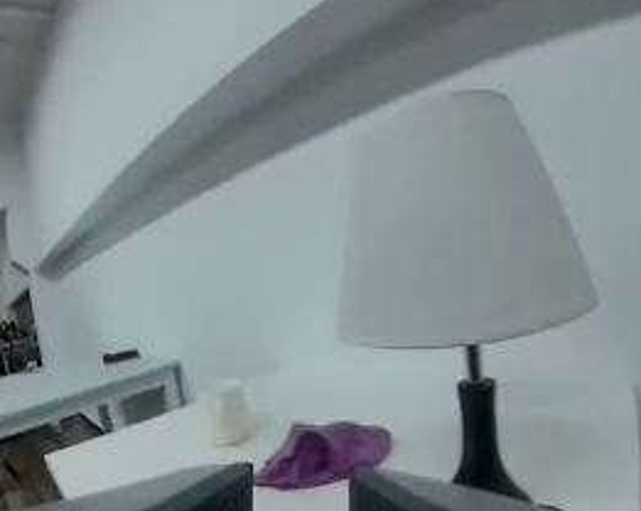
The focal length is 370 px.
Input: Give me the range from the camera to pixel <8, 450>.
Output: 2166 millimeters.
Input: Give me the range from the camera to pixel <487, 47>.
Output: 552 millimeters.
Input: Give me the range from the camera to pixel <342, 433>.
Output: 421 millimeters.
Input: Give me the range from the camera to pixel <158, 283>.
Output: 1377 millimeters.
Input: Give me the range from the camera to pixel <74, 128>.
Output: 1615 millimeters.
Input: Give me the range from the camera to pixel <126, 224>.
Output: 1535 millimeters.
